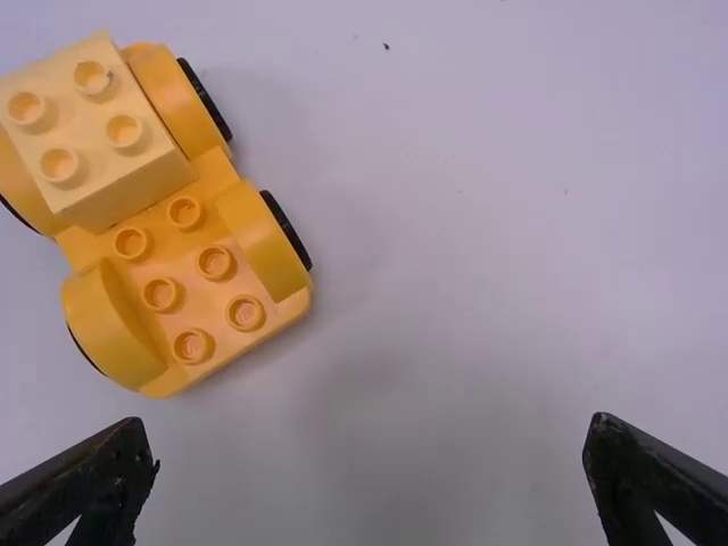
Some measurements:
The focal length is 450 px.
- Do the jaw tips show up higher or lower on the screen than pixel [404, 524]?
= higher
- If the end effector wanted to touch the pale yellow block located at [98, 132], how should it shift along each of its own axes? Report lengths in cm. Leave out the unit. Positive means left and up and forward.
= 6.5, 5.8, 4.0
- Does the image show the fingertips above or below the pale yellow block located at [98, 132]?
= below
